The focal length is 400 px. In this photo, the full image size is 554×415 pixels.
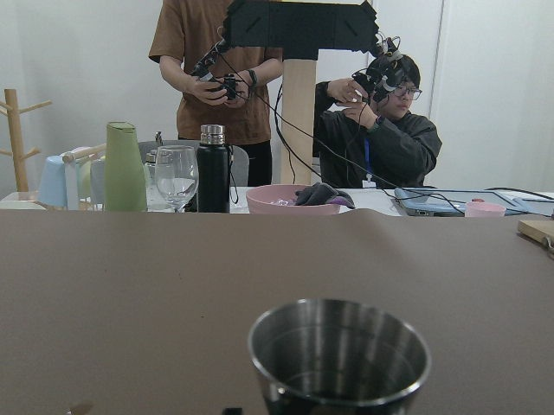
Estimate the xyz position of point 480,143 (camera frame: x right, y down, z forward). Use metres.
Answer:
(1.323, -0.430, 2.618)

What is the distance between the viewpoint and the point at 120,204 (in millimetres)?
682

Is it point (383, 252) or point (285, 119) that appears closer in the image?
point (383, 252)

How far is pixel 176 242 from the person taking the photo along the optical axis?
50.9 centimetres

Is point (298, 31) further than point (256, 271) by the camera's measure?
Yes

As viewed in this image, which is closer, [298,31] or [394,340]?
[394,340]

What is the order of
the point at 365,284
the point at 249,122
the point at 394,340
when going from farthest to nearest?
the point at 249,122, the point at 365,284, the point at 394,340

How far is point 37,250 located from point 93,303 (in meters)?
0.17

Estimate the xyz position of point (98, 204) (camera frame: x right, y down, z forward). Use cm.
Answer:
(-33.6, -1.0, 75.6)

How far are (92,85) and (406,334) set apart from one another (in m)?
2.59

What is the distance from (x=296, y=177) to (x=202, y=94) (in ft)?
1.65

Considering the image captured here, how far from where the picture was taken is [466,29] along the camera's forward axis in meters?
2.42

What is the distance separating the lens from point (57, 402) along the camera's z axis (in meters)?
0.24

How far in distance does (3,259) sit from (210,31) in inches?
51.54

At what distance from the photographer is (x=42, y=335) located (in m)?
0.30

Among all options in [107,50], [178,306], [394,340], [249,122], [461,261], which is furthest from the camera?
[107,50]

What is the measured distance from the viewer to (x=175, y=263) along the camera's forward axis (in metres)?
0.45

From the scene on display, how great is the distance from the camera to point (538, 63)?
248.6 centimetres

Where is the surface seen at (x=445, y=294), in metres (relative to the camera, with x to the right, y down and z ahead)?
(0.163, 0.082, 0.391)

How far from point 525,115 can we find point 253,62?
1.98 metres

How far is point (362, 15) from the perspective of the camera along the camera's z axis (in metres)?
1.12

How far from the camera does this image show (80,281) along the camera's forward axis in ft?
1.30

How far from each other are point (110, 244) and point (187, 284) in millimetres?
156
